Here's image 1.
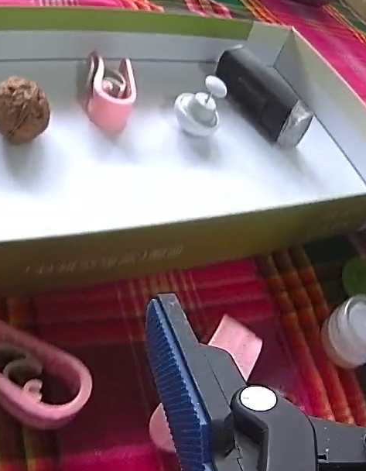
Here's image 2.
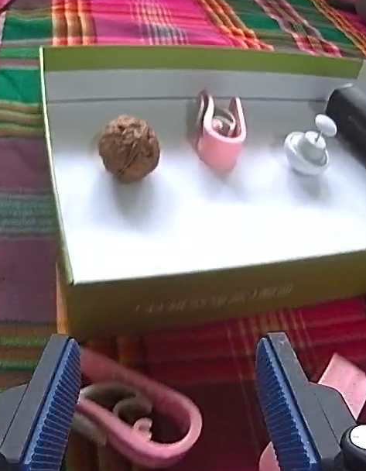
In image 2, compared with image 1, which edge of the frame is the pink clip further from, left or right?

left

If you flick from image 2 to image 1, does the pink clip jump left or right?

left

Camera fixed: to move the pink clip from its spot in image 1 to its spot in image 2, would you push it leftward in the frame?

no

